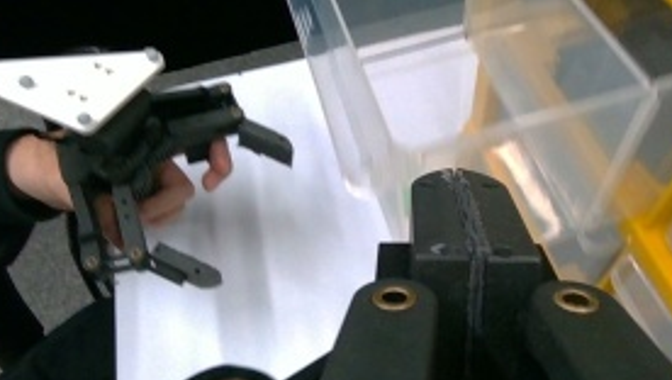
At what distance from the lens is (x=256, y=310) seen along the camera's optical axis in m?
0.418

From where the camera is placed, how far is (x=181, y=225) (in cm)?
46.7

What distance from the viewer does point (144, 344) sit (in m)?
0.414

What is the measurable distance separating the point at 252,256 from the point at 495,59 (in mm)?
284

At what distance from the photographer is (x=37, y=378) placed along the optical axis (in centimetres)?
48.9

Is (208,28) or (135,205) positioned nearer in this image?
(135,205)

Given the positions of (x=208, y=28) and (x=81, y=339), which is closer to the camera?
(x=81, y=339)

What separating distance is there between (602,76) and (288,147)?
24.1cm

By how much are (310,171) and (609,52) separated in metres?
0.362

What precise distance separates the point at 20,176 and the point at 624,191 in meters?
0.370

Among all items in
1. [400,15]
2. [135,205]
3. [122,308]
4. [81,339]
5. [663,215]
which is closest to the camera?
[663,215]

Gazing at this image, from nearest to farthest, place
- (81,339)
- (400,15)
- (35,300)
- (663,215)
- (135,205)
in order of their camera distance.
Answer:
1. (663,215)
2. (400,15)
3. (135,205)
4. (81,339)
5. (35,300)

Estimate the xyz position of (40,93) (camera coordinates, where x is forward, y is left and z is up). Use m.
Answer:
(0.286, 0.148, 0.049)

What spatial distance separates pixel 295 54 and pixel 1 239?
99.3 centimetres

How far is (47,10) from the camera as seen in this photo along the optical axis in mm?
1109

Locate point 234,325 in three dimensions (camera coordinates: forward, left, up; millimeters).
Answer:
(414, 74, -101)

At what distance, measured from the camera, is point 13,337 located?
0.595 metres

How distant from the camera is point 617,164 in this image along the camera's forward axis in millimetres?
142

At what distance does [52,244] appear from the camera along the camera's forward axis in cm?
123.3

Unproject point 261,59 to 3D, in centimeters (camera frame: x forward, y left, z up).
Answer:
(133.6, 18.0, 32.4)

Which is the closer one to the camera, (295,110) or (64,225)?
(295,110)

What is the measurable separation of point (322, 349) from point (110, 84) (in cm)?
22.7

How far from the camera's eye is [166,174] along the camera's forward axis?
0.396 m
